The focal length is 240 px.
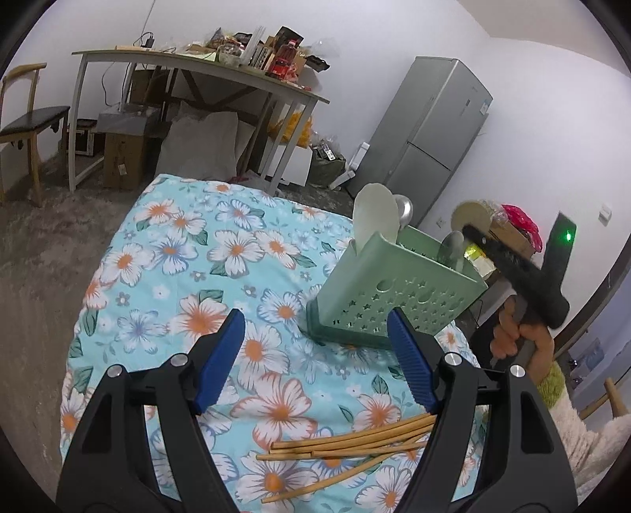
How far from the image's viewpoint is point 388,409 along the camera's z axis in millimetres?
210

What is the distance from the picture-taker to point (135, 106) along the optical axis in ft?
2.818

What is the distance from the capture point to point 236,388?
0.540 feet

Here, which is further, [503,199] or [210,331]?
[503,199]

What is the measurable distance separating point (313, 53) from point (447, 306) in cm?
201.2

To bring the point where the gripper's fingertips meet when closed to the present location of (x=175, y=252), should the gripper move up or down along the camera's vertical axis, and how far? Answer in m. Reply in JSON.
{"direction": "up", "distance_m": 0.033}

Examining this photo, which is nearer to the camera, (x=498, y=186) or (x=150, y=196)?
(x=150, y=196)

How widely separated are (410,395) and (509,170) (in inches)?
82.03

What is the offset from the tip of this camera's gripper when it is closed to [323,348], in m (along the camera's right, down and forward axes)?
(0.008, 0.070, 0.118)

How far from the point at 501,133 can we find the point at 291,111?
1832mm

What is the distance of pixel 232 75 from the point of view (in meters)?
0.669

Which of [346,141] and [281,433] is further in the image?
[346,141]

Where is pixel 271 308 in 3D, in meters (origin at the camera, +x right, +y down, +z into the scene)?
(-0.048, 0.061, 0.250)

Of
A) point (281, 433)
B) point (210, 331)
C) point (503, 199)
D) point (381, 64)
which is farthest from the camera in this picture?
point (381, 64)

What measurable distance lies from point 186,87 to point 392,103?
180.0cm

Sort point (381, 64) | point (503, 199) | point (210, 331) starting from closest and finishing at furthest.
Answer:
point (210, 331)
point (503, 199)
point (381, 64)

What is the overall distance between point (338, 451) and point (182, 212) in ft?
1.121

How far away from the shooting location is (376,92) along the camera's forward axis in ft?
6.131

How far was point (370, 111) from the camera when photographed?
1983 mm

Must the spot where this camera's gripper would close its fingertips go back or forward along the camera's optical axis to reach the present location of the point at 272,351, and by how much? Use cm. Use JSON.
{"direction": "forward", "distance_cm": 7.2}

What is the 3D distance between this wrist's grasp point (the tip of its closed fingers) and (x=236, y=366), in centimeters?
9.9

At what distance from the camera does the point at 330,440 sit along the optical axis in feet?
0.535

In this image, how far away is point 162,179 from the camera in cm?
35.4

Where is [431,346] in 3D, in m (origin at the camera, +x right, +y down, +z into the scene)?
(0.045, 0.037, 0.083)

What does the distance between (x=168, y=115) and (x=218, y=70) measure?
4.228 feet

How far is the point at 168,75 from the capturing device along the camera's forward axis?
1.259 metres

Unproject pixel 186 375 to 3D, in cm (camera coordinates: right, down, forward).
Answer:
(-4.4, 4.1, 6.5)
